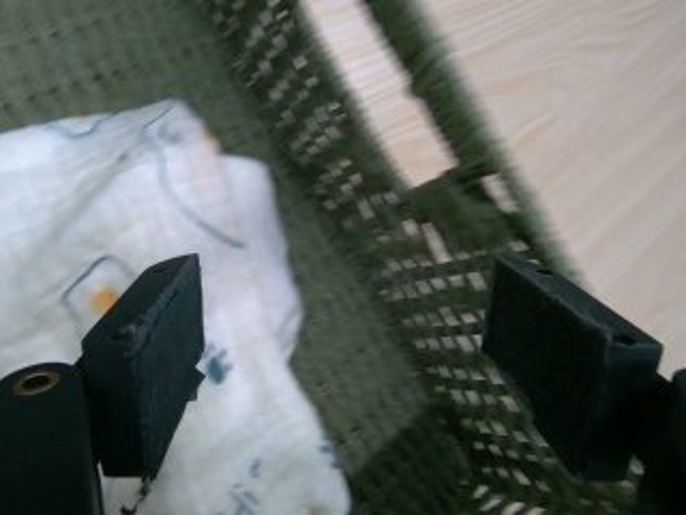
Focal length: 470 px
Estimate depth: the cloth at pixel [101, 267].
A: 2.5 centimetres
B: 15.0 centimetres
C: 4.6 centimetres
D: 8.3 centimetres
B
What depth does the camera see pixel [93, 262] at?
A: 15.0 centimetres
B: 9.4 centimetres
A
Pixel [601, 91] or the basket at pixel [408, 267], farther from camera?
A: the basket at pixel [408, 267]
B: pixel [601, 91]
B
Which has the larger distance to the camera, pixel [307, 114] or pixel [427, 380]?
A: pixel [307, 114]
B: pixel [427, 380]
B
